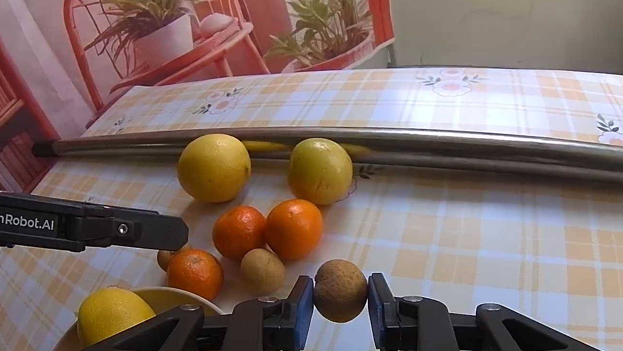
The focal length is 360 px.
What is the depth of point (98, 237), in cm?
13.0
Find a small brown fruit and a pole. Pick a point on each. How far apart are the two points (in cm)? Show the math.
Small brown fruit: pixel (340, 291), depth ~ 12.9 cm
Pole: pixel (453, 147), depth ~ 23.5 cm
Gap in the image plane ~ 10.3 cm
Depth gap = 23.5 - 12.9 = 10.6 cm
Straight-line distance = sqrt(gap in the image plane**2 + depth gap**2) = sqrt(10.3**2 + 10.6**2) = 14.8 cm
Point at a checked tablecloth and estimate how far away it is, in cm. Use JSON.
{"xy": [525, 248], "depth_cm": 19.4}
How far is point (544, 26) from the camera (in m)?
1.019
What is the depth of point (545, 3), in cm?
95.9
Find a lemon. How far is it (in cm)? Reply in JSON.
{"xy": [112, 313], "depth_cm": 16.1}
